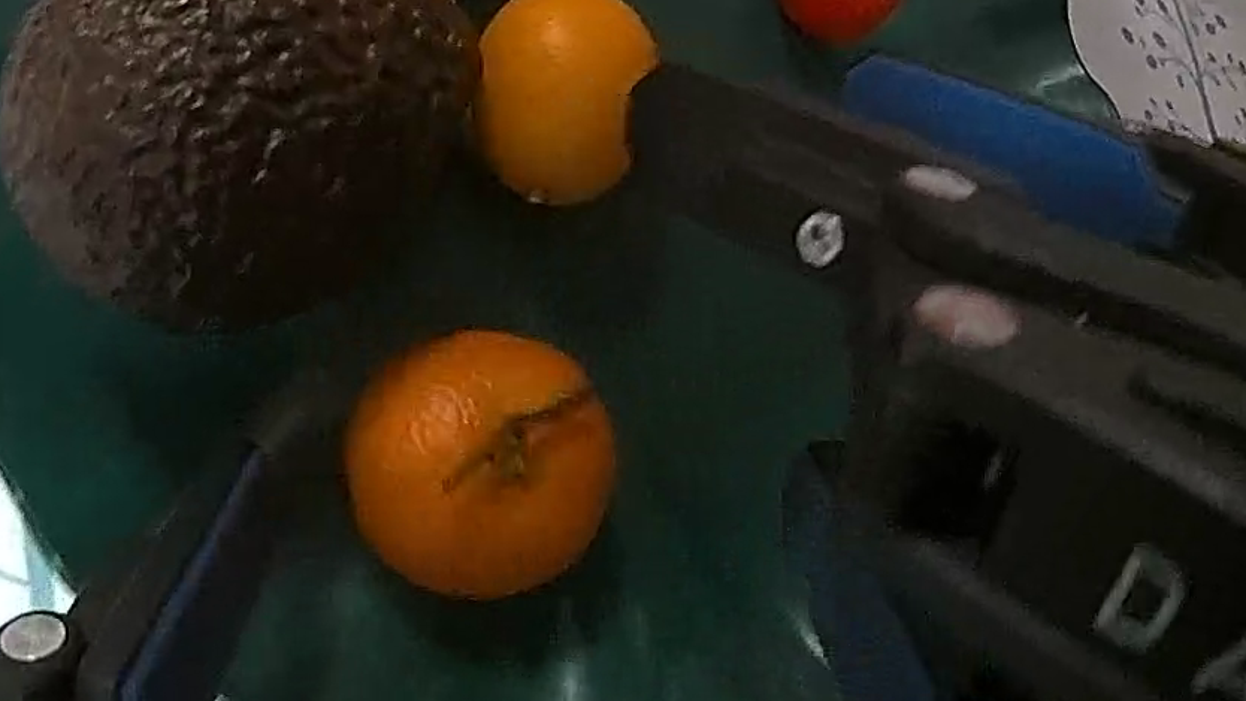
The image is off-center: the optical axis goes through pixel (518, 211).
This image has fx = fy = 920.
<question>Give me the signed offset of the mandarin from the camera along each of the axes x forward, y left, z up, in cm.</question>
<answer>[11.8, 0.5, -3.1]</answer>
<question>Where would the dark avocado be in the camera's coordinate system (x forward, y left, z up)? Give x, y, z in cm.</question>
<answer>[9.9, 3.2, 1.0]</answer>
